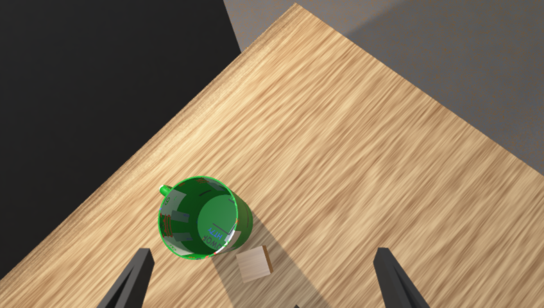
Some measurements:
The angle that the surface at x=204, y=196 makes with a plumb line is 2 degrees.
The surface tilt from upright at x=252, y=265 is 90 degrees.
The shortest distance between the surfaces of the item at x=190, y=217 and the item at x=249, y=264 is 7 mm.
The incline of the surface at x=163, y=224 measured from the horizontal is 88 degrees.
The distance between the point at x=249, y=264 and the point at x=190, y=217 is 96 mm.
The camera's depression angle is 73 degrees.
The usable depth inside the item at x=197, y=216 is 104 mm.
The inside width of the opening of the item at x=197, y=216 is 81 mm.
